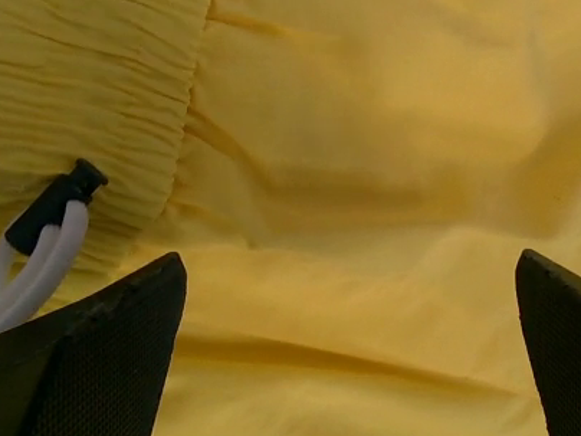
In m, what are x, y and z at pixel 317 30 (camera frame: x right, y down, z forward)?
(0.008, -0.057, 0.168)

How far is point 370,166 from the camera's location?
7.47 inches

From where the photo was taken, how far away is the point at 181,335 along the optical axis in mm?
180

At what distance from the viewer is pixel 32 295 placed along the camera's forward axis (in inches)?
5.09

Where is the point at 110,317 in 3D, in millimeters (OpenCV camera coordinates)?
(-34, 19, 111)

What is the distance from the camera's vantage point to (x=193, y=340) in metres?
0.182

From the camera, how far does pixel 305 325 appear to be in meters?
0.198

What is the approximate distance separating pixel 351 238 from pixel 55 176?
95 mm

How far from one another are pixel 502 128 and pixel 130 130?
13.9 centimetres

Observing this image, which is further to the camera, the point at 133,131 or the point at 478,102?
the point at 478,102

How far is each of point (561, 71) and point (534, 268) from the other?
122 millimetres

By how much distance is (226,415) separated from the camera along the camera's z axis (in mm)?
197

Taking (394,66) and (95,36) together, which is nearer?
(95,36)

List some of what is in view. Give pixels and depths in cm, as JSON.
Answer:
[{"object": "gathered waistband", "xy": [76, 64], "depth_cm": 14.4}]

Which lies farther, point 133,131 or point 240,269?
point 240,269

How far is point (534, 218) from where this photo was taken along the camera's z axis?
0.219m

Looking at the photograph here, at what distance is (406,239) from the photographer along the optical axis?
7.92 inches

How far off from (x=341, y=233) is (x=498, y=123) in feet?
0.253
